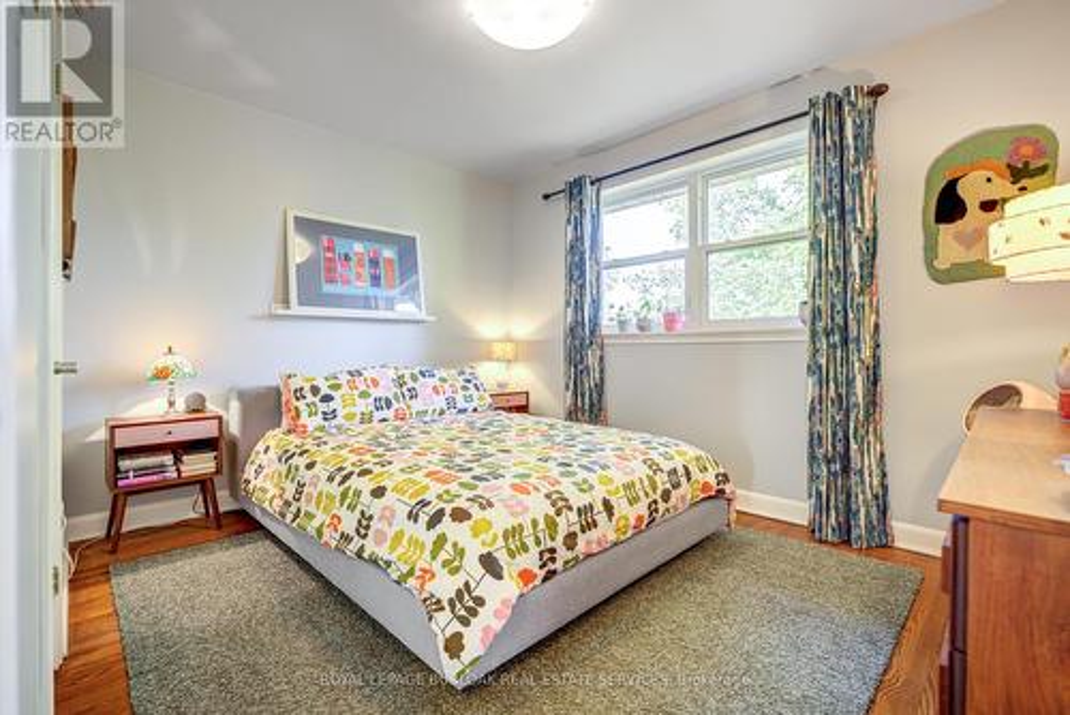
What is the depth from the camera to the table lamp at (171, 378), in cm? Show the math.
Opposite edges: (187, 358), (164, 412)
Actual size parallel to the image plane ≈ 31.3 cm
Size in pixels = √((187 - 164)² + (412 - 358)²) = 59 px
Focal length ≈ 480 px
Distance = focal length × actual size / size in pixels = 480 × 31.3 / 59 = 254.6 cm
